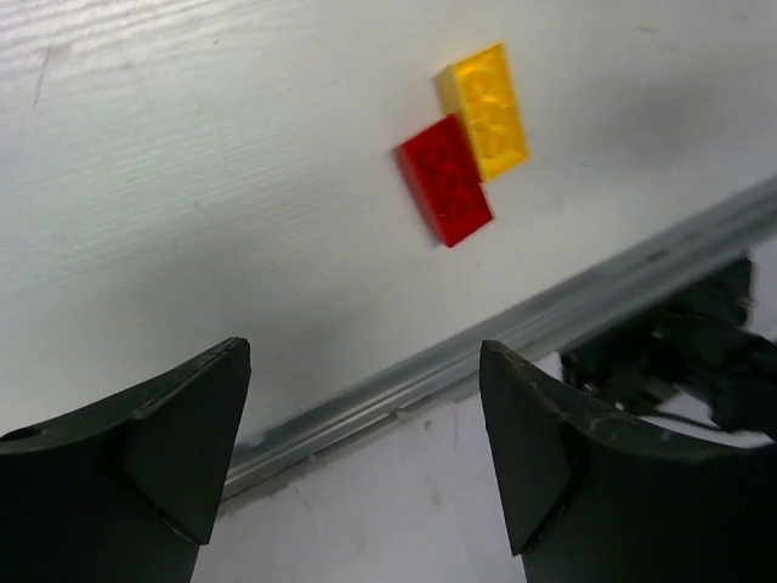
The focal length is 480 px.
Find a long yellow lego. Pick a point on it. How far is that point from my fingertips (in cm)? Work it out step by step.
Where the fingertips would meet: at (362, 349), depth ≈ 14.9 cm
Long yellow lego: at (476, 88), depth ≈ 24.2 cm
Ahead = object depth - fingertip depth = 24.2 - 14.9 = 9.3 cm
Right of the fingertips ≈ 5.5 cm
Down from the fingertips ≈ -12.3 cm
Distance = √(ahead² + right² + down²) = √(9.3² + 5.5² + (-12.3)²) = 16.4 cm
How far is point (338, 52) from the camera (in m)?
0.23
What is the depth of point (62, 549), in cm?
6.6
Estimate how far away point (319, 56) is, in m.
0.23
